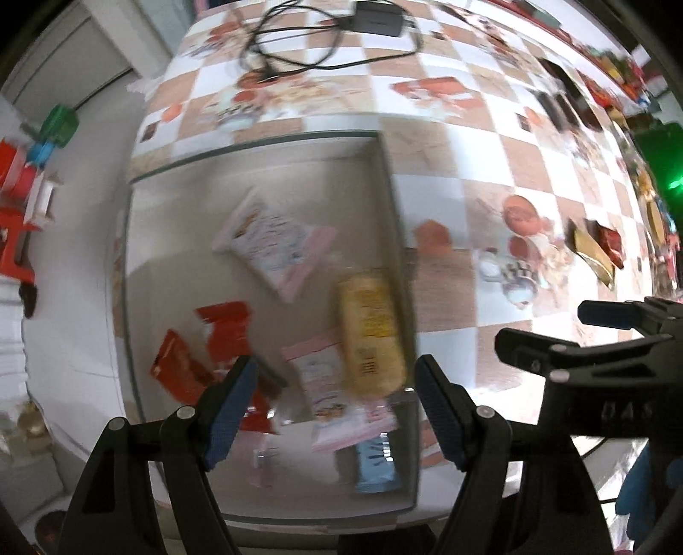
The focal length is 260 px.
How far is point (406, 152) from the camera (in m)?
0.200
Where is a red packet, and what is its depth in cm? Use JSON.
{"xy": [183, 376], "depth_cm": 15.6}
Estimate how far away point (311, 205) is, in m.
0.193
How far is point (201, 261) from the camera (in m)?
0.188
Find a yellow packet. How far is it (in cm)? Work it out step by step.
Location: (375, 363)
Edges: (366, 273), (379, 397)
Size in pixels = √((379 - 366)² + (397 - 273)²) = 125 px
Physical size ≈ 8.0 cm
Distance = focal length × physical size / size in pixels = 260 × 8.0 / 125 = 16.6 cm
